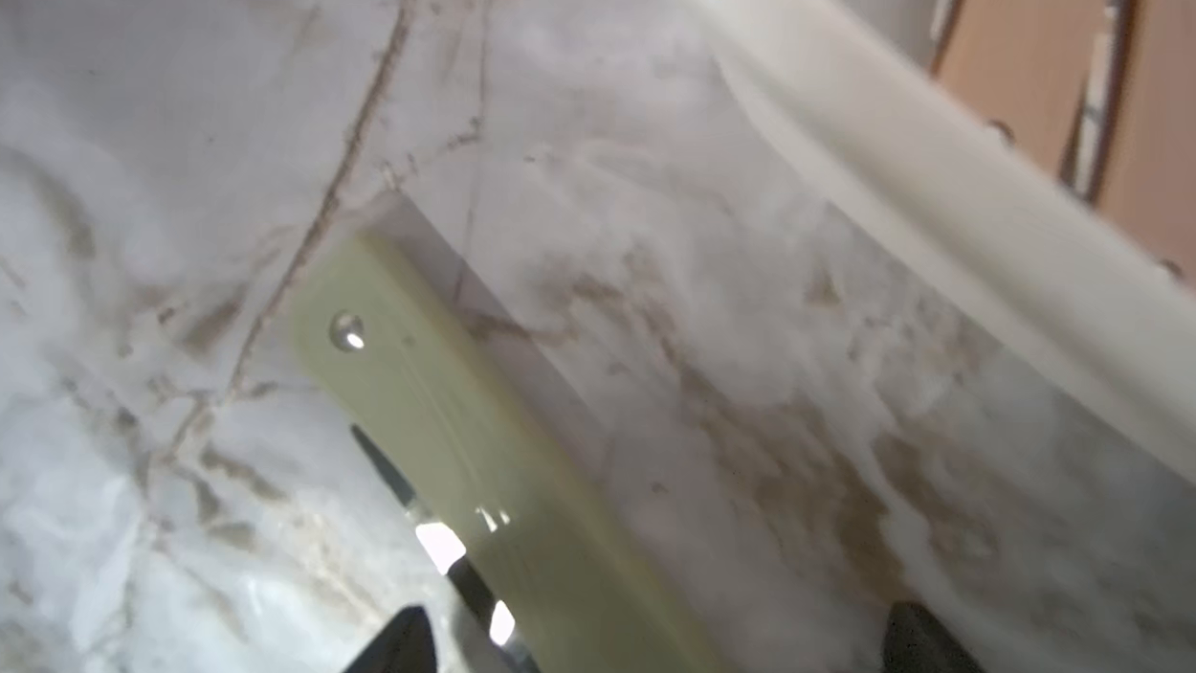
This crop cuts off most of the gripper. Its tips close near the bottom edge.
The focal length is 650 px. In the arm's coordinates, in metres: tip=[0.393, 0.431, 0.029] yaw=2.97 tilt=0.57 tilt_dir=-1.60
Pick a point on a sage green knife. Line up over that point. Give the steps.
Sage green knife: pixel (524, 549)
Where the gripper would land: (665, 641)
Offset right in the picture: about -0.020 m
Offset up in the picture: about 0.013 m
Picture right, in the arm's axes = (cos(yaw), sin(yaw)) = (cos(2.97), sin(2.97)) = (-0.985, 0.171)
Picture up, in the arm's axes = (-sin(yaw), cos(yaw)) = (-0.171, -0.985)
Move = offset right * picture right + offset up * picture up = -0.020 * (-0.985, 0.171) + 0.013 * (-0.171, -0.985) = (0.017, -0.016) m
Goal = tip + move = (0.393, 0.431) + (0.017, -0.016) = (0.410, 0.415) m
Length of the move = sqrt(0.017^2 + (-0.016)^2) = 0.023 m
Lined up already (within 0.02 m)? 0.023 >= 0.02, so no
